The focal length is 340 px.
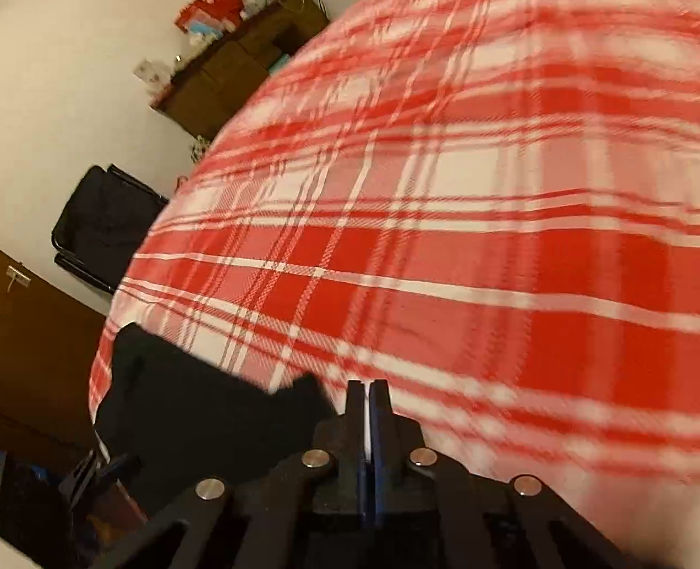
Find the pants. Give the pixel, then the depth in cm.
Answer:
[180, 407], 19.3 cm

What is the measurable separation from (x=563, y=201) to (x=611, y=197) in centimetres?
2.5

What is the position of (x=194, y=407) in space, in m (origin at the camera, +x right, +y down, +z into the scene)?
(-0.099, 0.076, 0.187)

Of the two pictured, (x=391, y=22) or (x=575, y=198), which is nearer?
(x=575, y=198)

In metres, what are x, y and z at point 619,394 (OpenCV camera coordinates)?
(0.093, 0.037, 0.085)

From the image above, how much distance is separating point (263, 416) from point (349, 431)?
0.087 meters

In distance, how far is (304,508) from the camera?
2.45 inches

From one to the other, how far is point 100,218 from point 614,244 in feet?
6.814

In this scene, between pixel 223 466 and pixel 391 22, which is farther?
pixel 391 22

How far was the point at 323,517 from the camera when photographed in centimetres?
6.2

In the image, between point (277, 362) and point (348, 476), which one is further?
point (277, 362)

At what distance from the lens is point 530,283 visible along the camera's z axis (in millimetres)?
126

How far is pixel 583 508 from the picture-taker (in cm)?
7.3

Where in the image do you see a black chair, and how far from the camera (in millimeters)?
[104, 224], 1503 millimeters

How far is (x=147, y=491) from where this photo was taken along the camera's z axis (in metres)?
0.177

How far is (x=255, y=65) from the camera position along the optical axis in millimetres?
1483

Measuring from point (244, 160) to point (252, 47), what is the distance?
1.672m

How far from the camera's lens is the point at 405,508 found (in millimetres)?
64

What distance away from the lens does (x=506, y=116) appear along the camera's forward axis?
179 millimetres
